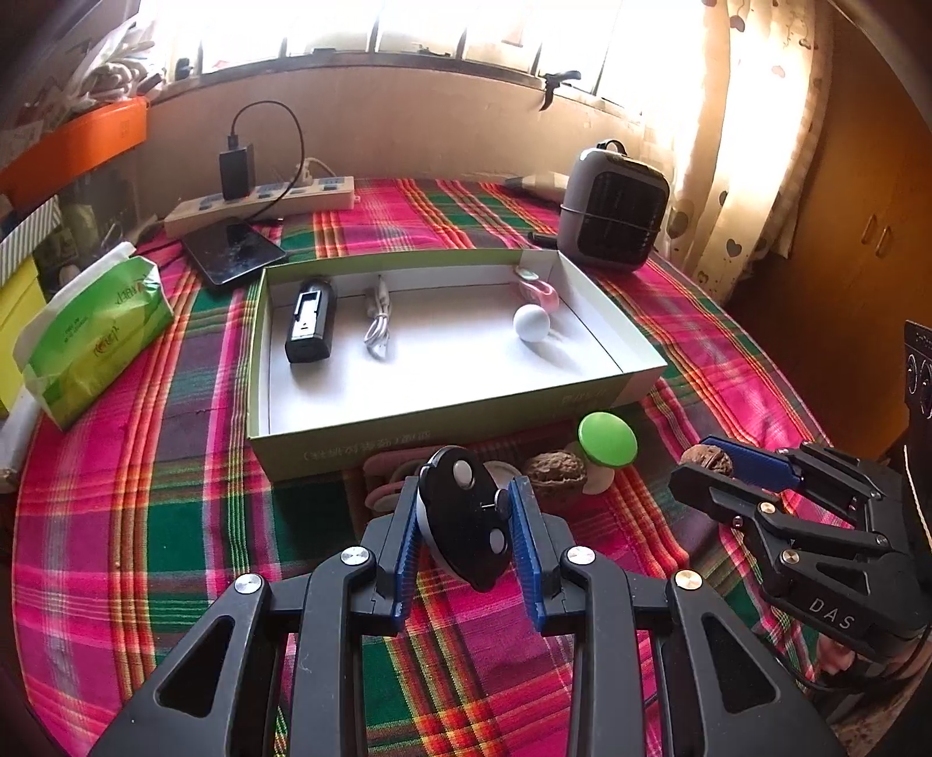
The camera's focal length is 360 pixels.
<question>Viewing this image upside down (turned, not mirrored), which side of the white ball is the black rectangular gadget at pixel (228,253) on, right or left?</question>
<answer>right</answer>
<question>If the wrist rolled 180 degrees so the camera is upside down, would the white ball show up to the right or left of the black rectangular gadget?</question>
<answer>left</answer>
